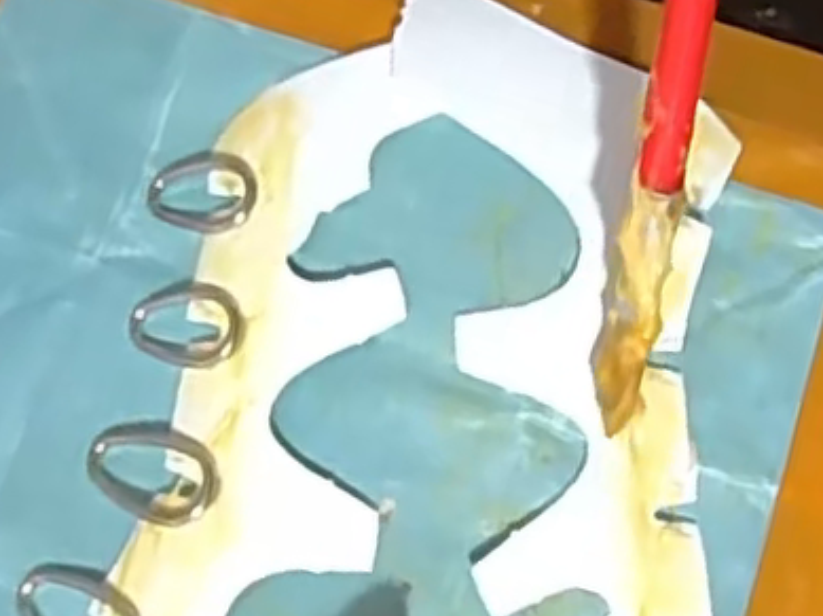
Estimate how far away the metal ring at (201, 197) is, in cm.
31.6
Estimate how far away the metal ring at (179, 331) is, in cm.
30.7
